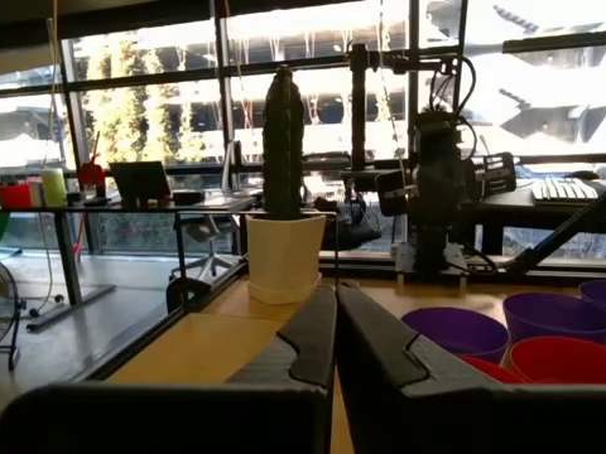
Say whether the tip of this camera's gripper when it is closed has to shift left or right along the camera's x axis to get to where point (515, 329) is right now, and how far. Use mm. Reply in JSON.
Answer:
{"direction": "right", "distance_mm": 251}

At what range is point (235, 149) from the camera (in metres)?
3.195

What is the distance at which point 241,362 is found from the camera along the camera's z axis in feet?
1.411

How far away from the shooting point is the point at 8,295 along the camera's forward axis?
217.6cm

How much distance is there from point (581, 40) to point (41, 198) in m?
3.475

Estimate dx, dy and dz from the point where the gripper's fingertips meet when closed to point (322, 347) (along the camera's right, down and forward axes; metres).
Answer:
(-0.004, 0.000, -0.041)

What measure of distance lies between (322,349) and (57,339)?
267.3cm

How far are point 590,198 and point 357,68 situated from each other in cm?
76.6

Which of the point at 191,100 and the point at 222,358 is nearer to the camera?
the point at 222,358

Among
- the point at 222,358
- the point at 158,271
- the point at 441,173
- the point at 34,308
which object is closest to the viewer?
the point at 222,358

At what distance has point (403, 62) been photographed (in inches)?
52.39

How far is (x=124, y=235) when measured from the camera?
3.637 m

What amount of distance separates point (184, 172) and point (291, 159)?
9.994 ft

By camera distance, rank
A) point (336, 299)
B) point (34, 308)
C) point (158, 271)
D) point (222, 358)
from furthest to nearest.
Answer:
point (158, 271), point (34, 308), point (222, 358), point (336, 299)

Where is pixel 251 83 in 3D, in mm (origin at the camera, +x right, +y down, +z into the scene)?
(-412, -1149, 3275)

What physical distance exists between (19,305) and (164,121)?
74.50 inches

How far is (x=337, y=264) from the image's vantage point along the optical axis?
0.791 metres

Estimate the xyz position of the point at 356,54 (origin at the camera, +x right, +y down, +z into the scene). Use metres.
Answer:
(0.173, -0.557, 1.327)

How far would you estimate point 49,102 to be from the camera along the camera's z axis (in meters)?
3.530

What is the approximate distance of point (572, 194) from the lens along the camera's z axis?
107.5cm

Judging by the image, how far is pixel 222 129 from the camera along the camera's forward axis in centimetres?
336.2

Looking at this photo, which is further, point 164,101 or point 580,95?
point 164,101

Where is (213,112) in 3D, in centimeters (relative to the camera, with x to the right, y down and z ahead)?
(-73.5, -94.1, 335.8)

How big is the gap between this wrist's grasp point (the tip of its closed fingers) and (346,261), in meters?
0.723

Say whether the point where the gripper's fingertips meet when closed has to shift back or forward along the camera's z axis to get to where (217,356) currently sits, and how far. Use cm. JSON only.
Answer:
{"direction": "forward", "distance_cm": 32.8}

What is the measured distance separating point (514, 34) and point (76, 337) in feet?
11.043
